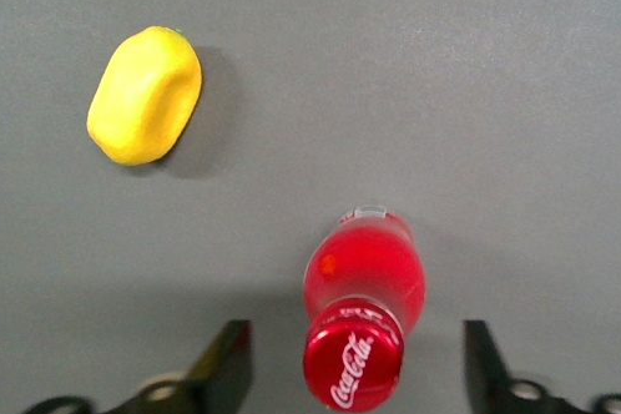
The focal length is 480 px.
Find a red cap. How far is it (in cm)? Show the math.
Pixel: (354, 341)
Opposite edges: (344, 410), (363, 298)
Span in pixels = √((363 - 344)² + (410 - 298)²) = 114 px
Physical span ≈ 2.7 cm
Distance = focal length × physical span / span in pixels = 480 × 2.7 / 114 = 11.4 cm
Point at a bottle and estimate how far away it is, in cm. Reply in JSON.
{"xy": [365, 278], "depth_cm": 14.6}
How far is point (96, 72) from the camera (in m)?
0.298
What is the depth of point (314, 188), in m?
0.304
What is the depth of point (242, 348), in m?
0.137
